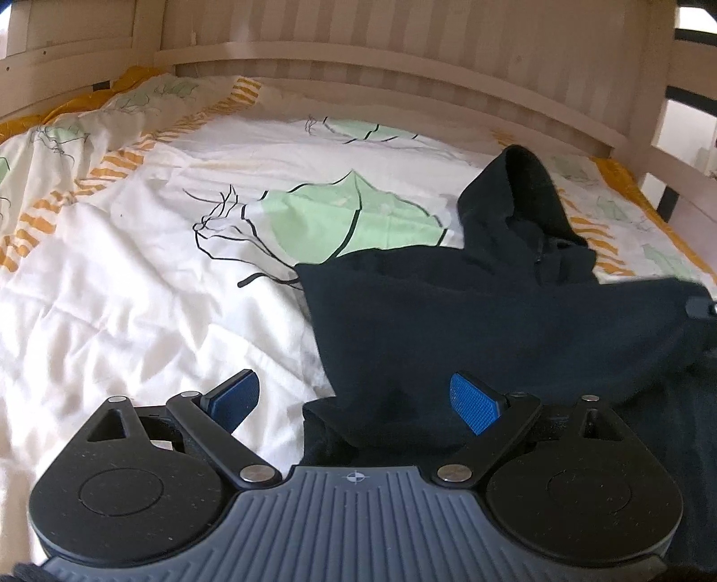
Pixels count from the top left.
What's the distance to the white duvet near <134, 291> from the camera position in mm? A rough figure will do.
roughly 218mm
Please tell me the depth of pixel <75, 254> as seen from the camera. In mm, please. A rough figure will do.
roughly 243mm
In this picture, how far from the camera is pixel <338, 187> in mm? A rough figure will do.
roughly 448mm
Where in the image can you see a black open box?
I can't find the black open box in this picture.
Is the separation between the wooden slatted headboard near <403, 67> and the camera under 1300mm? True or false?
true
